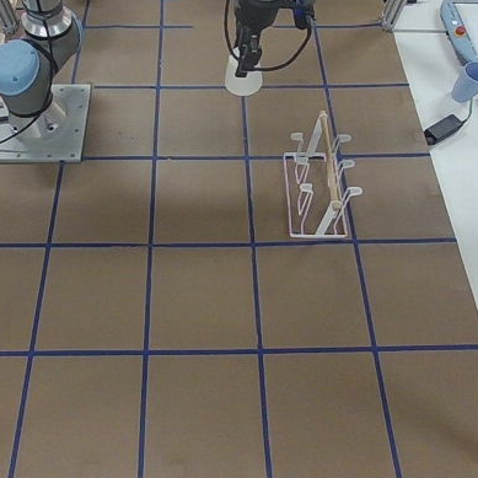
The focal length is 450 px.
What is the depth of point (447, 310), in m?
0.98
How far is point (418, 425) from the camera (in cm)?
87.5
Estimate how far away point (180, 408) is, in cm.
89.3
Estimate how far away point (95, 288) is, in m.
1.01
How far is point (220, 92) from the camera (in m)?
1.29
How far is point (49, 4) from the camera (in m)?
0.99
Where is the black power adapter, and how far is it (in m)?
(433, 133), 1.280 m
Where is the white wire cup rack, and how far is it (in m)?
(317, 198), 1.117 m
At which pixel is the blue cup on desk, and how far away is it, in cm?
(472, 76), 129.9 cm
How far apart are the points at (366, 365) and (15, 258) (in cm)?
80.4
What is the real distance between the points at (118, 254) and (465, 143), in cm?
101.7
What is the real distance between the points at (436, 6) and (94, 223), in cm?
137.1
